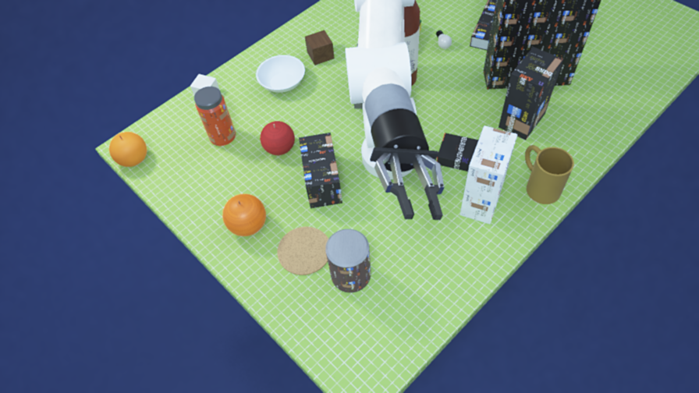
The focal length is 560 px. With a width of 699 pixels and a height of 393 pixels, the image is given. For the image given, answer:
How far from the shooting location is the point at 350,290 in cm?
100.0

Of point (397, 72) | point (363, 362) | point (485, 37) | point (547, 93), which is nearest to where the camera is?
point (397, 72)

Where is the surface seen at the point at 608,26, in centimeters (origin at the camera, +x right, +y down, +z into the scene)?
(63.0, -41.5, 136.4)

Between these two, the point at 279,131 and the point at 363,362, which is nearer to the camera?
the point at 363,362

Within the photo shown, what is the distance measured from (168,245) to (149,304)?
0.735 feet

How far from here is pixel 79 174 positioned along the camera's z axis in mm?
2184

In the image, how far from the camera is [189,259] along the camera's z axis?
6.370 feet

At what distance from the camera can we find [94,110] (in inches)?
93.45

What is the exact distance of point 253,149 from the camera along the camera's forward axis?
1216mm

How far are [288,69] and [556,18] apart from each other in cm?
60.2

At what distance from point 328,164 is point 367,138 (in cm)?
9.5

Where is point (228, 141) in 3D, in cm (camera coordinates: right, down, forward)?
(-26.2, -11.9, 121.6)

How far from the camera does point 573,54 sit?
1.187 m

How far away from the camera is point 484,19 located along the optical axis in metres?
1.361

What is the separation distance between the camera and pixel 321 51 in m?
1.322

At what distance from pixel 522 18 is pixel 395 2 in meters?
0.342

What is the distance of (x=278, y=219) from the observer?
3.646ft

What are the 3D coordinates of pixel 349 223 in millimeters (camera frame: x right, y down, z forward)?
(1, 53, 1096)

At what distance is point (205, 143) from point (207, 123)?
0.278 ft

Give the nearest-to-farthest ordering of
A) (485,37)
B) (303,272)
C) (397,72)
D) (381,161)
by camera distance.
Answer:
1. (381,161)
2. (397,72)
3. (303,272)
4. (485,37)

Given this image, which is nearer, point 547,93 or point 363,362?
point 363,362

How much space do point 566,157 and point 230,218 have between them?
63.8 cm

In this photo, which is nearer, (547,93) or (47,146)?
(547,93)
